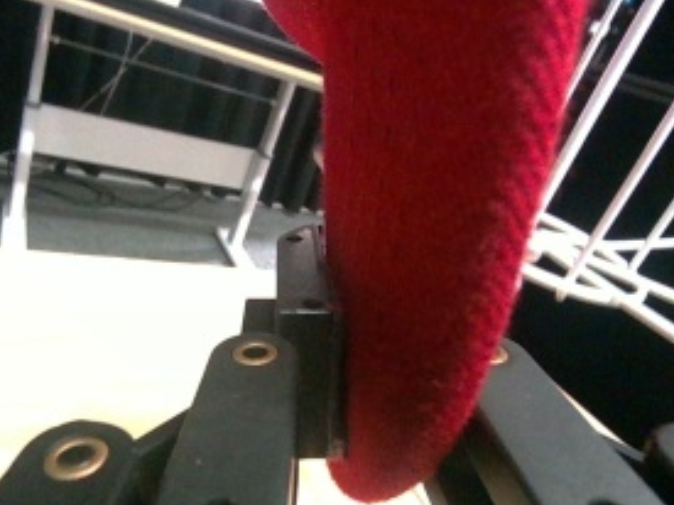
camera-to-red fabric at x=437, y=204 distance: 60 mm
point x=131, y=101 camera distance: 1746 mm
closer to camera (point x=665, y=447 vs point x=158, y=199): point x=665, y=447
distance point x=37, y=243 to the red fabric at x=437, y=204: 1670 mm
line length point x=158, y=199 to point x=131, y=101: 453 mm
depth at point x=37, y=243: 1477 mm
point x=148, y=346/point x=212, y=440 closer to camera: point x=212, y=440
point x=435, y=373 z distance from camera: 67 mm
